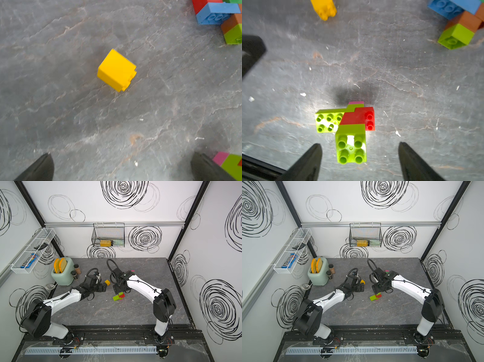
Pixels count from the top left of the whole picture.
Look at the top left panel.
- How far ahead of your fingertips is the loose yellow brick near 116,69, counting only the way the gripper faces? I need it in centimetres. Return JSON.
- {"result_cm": 11.1}
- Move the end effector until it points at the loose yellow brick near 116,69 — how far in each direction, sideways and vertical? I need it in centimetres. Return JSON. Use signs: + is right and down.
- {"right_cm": -0.6, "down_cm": -1.3}
